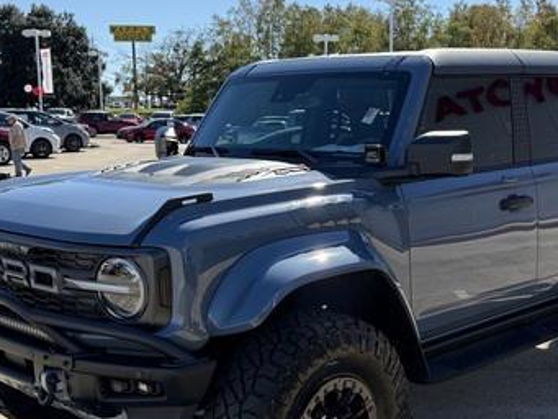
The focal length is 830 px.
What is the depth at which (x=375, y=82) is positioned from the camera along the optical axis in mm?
4009

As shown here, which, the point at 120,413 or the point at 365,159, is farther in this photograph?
the point at 365,159

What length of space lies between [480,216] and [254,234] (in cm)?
137

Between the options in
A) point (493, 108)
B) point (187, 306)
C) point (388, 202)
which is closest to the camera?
point (187, 306)

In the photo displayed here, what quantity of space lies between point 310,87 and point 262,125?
32cm

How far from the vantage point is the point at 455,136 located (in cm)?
345

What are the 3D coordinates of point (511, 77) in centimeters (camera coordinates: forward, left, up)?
(432, -120, 68)

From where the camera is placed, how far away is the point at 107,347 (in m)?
2.93

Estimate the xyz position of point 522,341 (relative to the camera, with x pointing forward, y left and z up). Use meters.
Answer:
(4.17, -1.25, -0.67)

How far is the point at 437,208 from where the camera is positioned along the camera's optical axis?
371cm

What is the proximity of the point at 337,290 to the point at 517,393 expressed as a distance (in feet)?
6.87

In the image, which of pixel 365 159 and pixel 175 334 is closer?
pixel 175 334

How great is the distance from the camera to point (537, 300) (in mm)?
4379

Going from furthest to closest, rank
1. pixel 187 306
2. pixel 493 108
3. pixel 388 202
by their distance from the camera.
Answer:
pixel 493 108 → pixel 388 202 → pixel 187 306

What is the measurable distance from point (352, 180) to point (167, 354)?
114 centimetres

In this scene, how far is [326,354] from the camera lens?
3.03 metres

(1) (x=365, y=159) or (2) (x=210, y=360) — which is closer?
(2) (x=210, y=360)

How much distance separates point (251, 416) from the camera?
2.88m

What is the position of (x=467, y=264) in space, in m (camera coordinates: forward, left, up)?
(3.88, -0.89, -0.26)

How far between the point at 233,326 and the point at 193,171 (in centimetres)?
119

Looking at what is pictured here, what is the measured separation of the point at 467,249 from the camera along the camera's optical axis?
152 inches

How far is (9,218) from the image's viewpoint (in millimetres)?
3363

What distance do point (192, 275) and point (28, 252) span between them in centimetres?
74
